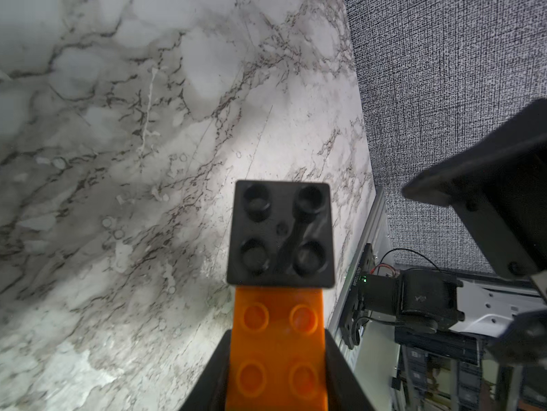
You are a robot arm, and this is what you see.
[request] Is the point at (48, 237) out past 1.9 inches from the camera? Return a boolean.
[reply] true
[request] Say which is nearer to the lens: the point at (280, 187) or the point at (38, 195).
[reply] point at (280, 187)
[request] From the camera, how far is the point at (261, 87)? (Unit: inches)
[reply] 8.6
